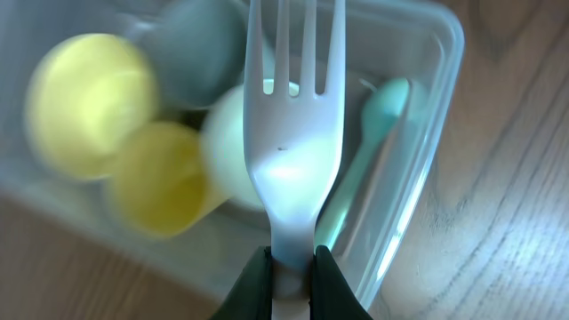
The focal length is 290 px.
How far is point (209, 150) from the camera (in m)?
0.182
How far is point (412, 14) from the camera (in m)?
0.243
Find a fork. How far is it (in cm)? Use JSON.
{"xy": [293, 133], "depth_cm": 8.3}
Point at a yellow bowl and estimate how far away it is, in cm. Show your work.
Pixel: (163, 194)
Endpoints: (136, 131), (182, 230)
Span in the image = sqrt((182 - 136)^2 + (230 - 131)^2) = 109 px
Actual span ≈ 7.7 cm
Distance from the camera = focal length * actual span / span in the image = 290 * 7.7 / 109 = 20.5 cm
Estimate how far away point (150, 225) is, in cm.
19.7
